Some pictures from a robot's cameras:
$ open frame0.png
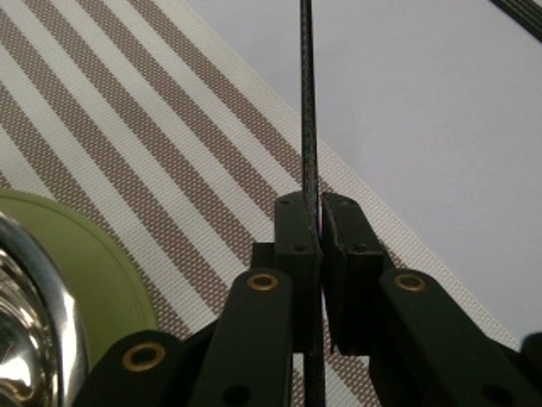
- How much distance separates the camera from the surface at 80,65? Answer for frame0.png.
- I'd estimate 0.190 m.
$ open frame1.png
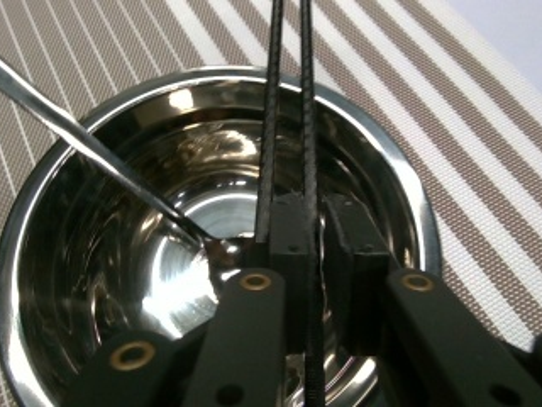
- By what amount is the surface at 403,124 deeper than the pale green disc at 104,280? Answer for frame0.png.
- The surface at 403,124 sits 0.048 m further back.
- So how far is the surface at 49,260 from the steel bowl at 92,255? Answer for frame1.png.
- Best guess: 0.018 m.
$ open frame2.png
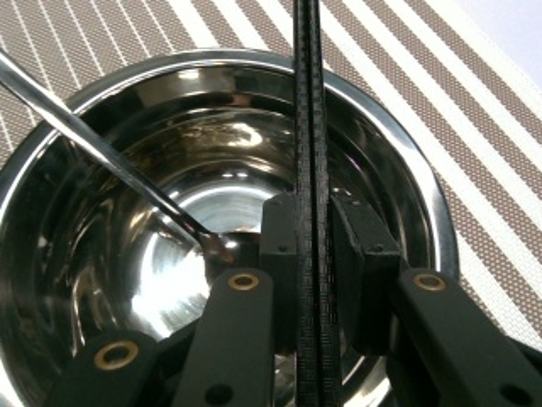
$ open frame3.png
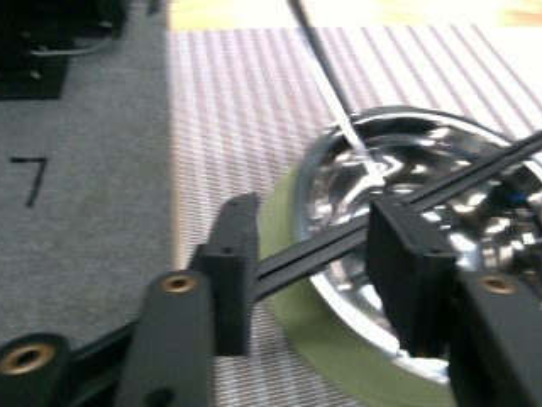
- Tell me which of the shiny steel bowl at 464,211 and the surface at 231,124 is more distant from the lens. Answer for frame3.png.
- That would be the surface at 231,124.
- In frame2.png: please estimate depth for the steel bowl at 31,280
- 0.109 m from the camera.
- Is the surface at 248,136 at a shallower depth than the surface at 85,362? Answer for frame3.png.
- No
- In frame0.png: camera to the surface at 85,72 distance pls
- It's about 0.188 m away.
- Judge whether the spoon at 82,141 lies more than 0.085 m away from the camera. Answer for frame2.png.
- Yes
